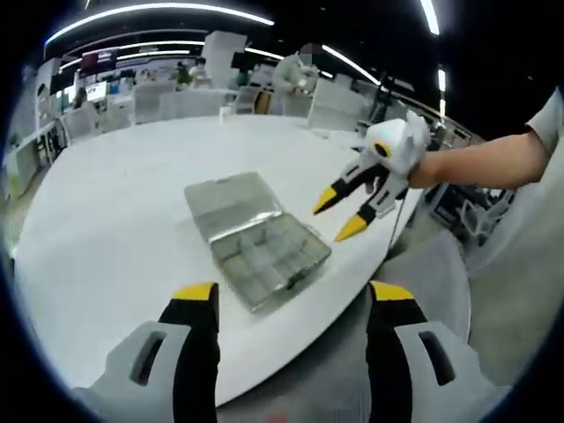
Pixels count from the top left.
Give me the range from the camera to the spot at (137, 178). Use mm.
392 millimeters
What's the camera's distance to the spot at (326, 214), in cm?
46.4 centimeters
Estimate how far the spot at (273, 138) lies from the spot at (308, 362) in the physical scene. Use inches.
34.1 inches
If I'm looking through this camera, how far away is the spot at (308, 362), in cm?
19.1 centimeters
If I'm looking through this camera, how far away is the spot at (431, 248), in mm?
260 millimeters
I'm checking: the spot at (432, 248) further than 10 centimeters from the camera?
Yes
